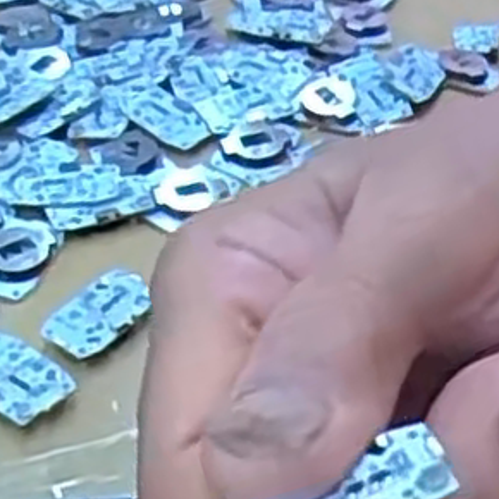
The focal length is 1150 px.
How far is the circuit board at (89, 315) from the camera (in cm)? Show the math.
Edge pixels: (56, 349), (143, 278)
Real size: about 2.8 cm
Size in the image = sqrt((143 - 56)^2 + (349 - 278)^2) = 112 px
Distance = focal length * real size / size in the image = 1150 * 2.8 / 112 = 28.8 cm
